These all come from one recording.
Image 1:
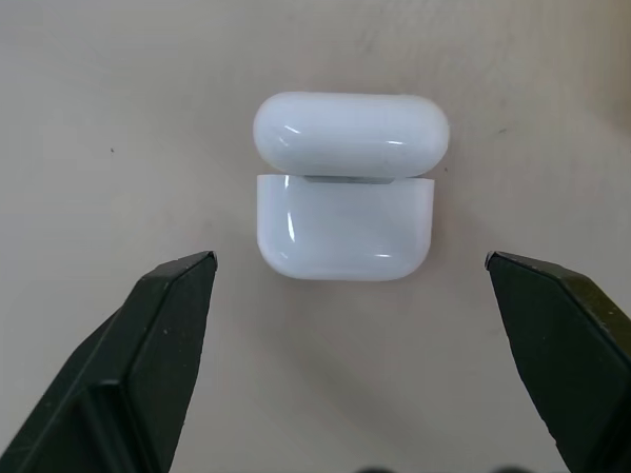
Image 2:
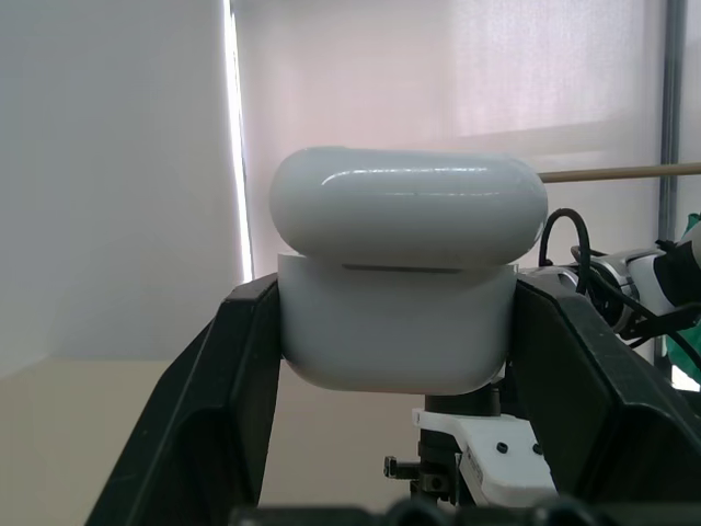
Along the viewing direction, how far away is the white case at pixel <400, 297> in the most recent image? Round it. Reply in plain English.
Roughly 0.09 meters.
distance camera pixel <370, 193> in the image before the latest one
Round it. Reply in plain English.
Roughly 0.11 meters from the viewpoint.
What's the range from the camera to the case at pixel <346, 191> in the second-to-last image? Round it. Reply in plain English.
Depth: 0.11 meters.
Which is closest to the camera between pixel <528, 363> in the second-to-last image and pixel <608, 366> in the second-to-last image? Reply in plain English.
Looks like pixel <608, 366> in the second-to-last image.
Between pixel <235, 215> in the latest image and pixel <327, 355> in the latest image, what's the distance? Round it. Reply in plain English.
approx 1.00 meters
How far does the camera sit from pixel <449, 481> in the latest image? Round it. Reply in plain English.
I'd estimate 0.26 meters.
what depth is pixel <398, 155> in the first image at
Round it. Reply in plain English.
Close to 0.10 meters.
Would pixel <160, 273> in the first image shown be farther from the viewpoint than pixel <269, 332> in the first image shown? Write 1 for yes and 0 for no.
0
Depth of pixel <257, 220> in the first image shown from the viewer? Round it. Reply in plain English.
That's 0.12 meters.
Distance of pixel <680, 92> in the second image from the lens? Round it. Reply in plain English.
0.90 meters.
